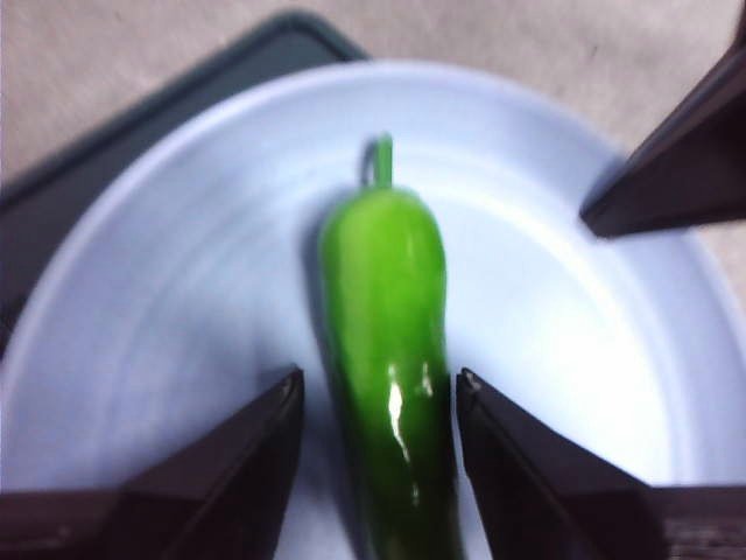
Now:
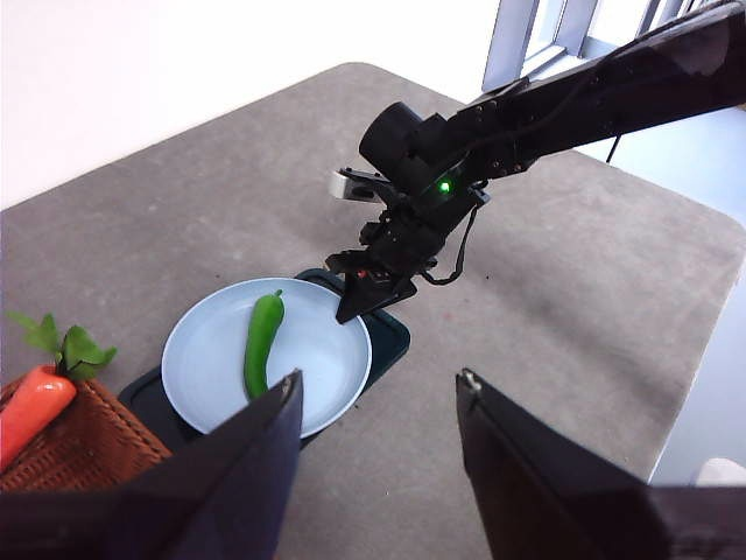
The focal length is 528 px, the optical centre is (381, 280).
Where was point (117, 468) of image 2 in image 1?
out of view
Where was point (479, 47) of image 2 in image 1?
out of view
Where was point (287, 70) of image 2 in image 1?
out of view
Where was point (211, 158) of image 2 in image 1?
out of view
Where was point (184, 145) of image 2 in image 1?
out of view
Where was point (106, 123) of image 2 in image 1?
out of view
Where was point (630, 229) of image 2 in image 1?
out of view
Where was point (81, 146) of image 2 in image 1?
out of view
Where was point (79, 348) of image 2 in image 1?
out of view
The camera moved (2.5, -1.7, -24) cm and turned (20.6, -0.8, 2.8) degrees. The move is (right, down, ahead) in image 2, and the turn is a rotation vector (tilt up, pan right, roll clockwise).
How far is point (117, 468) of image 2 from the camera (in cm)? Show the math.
Same point in image 1: out of view, so can't triangulate
Depth ≈ 43.1 cm
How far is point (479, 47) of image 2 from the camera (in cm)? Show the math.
Same point in image 1: out of view, so can't triangulate
Depth ≈ 149.7 cm
